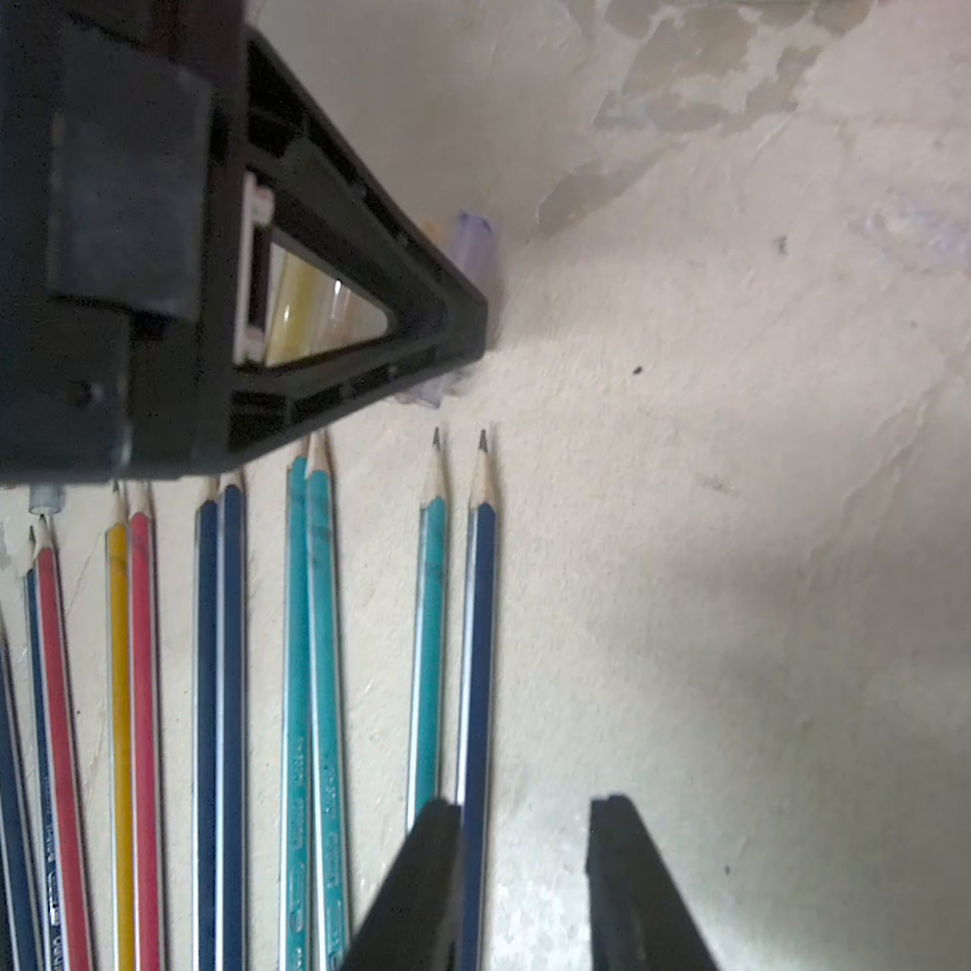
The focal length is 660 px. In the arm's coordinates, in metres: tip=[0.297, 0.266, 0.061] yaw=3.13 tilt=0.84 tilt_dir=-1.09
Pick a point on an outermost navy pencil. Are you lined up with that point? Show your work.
Outermost navy pencil: pixel (480, 621)
Where the gripper would land, going straight down: (641, 789)
Error right in the picture ≈ -0.038 m
Error up in the picture ≈ 0.033 m
Picture right, in the arm's axes = (cos(yaw), sin(yaw)) = (cos(3.13), sin(3.13)) = (-1.000, 0.012)
Picture up, in the arm's axes = (-sin(yaw), cos(yaw)) = (-0.012, -1.000)
Move = error right × picture right + error up × picture up = -0.038 × (-1.000, 0.012) + 0.033 × (-0.012, -1.000) = (0.038, -0.033) m
Target = tip + move = (0.297, 0.266) + (0.038, -0.033) = (0.335, 0.233) m
Length of the move = √(0.038² + (-0.033)²) = 0.050 m
Lined up (within 0.02 m)? 0.050 ≥ 0.02, so no
